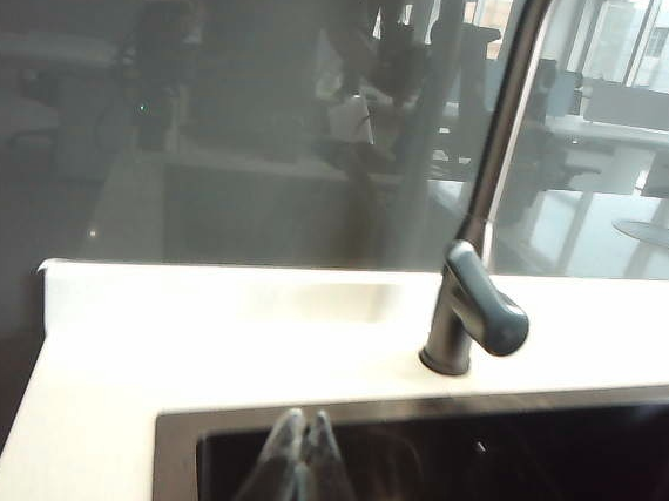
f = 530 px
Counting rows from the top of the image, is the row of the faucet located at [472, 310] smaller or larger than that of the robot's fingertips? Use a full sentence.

The row number is smaller for the faucet located at [472, 310].

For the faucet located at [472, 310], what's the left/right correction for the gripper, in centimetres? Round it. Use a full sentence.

The lateral move that lines the hand up with the faucet located at [472, 310] is 10cm to the right.

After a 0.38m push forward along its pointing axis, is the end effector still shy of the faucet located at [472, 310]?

no

